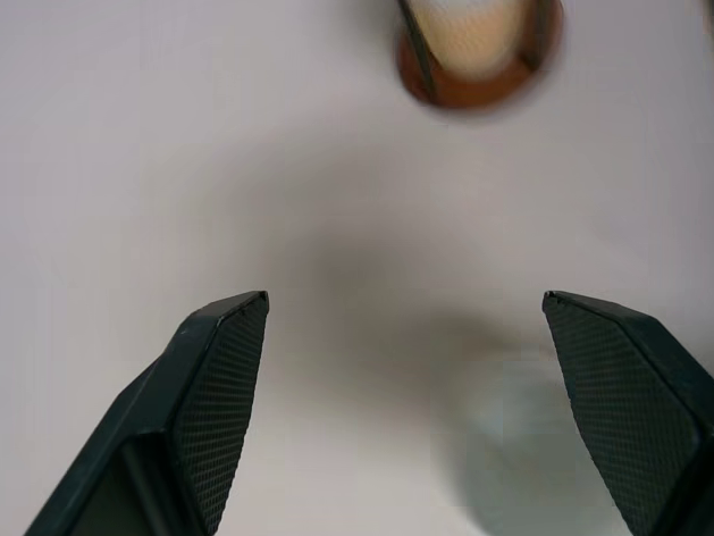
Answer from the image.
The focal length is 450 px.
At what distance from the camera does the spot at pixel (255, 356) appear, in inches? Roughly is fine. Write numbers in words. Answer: four inches
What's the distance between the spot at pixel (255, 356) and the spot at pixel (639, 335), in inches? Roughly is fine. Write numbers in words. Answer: three inches
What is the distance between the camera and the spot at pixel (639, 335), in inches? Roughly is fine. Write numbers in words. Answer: three inches
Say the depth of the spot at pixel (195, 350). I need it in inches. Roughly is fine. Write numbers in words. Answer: three inches
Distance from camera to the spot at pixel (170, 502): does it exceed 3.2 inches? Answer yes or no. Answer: no
